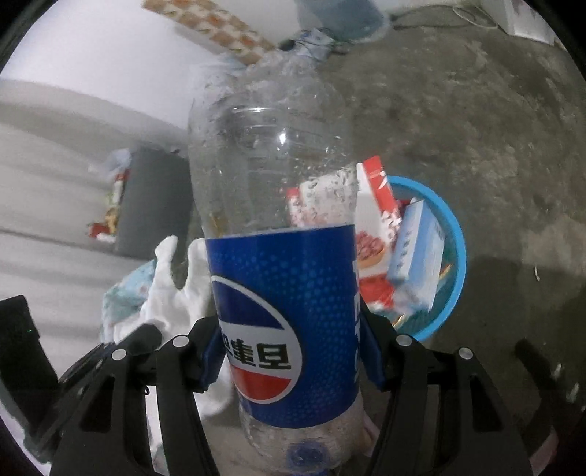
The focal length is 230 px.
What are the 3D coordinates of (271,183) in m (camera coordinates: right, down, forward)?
(-0.006, -0.018, 0.070)

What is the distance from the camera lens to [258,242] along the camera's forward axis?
0.211 feet

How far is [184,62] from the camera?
32.44 inches

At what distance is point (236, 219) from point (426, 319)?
11.24 inches

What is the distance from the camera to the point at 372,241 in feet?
0.90

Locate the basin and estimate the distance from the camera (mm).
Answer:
(458, 256), 211 mm

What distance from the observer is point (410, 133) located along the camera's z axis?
46.3 centimetres

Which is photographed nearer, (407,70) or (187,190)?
(407,70)

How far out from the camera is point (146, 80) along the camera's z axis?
715mm

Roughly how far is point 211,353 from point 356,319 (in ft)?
0.18

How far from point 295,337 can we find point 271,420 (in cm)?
4.2

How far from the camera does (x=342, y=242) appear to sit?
7.1 centimetres

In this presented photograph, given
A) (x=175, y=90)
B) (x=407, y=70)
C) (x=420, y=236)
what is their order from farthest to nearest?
1. (x=175, y=90)
2. (x=407, y=70)
3. (x=420, y=236)

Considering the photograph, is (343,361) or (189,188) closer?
(343,361)

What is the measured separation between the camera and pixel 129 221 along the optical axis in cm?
88.0

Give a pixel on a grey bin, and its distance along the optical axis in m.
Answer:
(150, 205), 0.961 m

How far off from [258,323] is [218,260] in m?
0.02

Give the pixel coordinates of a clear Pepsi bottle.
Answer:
[271, 154]

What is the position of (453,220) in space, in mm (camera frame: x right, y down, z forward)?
(200, -26, 221)

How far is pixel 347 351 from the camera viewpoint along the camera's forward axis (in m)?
0.07
